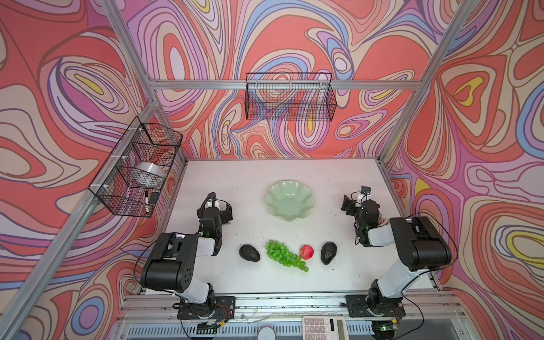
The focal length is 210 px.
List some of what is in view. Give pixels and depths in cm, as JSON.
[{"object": "green grape bunch", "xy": [277, 250], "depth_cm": 82.8}, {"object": "red apple", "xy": [306, 251], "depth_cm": 83.4}]
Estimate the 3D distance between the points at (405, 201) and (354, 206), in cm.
38.7
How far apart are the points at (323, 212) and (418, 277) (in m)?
0.496
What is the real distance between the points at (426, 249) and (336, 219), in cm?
53.0
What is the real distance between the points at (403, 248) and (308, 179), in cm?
66.2
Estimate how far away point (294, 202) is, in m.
1.044
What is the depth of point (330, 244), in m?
0.858
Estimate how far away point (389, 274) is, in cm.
61.4
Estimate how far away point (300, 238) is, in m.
0.927
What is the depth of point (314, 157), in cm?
127.5
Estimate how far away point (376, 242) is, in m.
0.689
